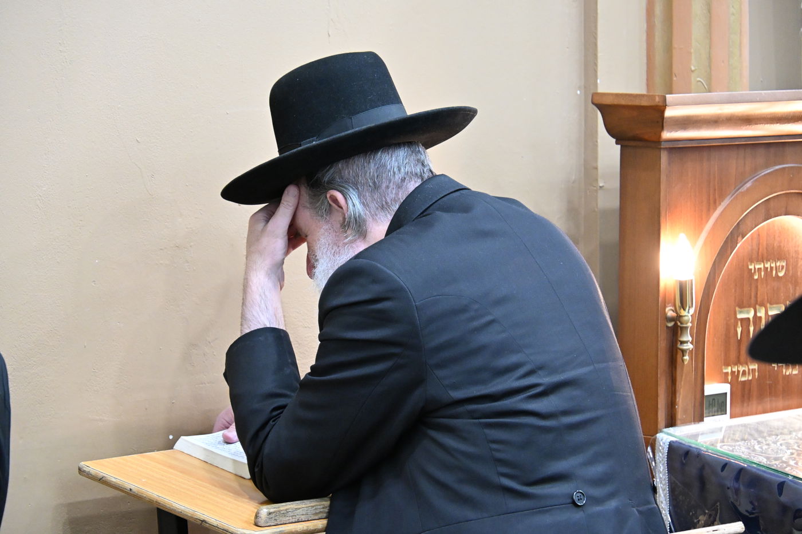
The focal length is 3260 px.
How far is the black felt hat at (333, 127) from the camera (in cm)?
472.9
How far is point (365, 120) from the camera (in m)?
4.65
